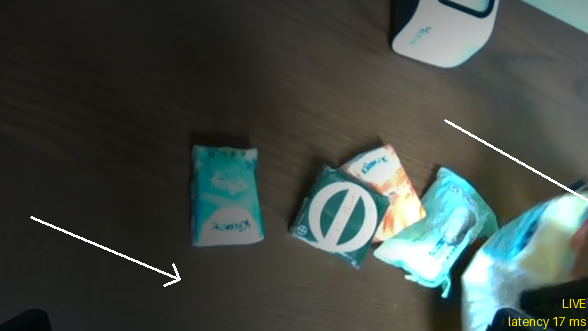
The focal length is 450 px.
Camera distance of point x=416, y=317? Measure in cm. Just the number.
40.9
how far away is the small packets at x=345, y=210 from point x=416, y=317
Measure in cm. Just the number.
13.4
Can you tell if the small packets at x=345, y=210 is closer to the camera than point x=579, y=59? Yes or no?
Yes
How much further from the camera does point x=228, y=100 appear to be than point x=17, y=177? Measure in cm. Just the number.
8.2
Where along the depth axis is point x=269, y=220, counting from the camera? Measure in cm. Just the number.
37.4
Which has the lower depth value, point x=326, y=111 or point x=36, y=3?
point x=36, y=3
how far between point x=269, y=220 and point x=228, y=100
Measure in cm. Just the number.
10.9
